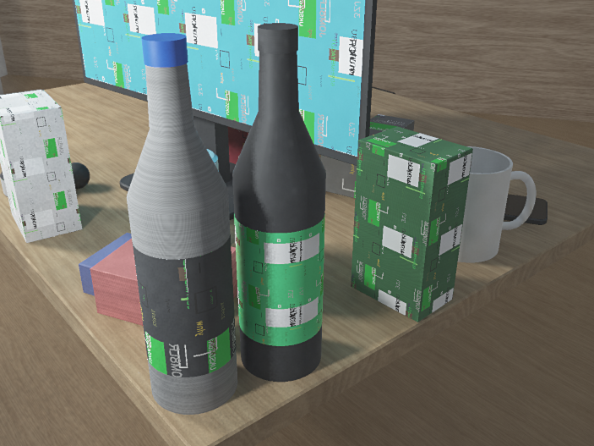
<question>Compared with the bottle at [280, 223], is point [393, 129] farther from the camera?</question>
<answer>yes</answer>
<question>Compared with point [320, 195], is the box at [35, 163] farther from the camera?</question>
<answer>yes</answer>
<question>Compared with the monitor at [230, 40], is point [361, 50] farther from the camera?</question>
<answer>no</answer>
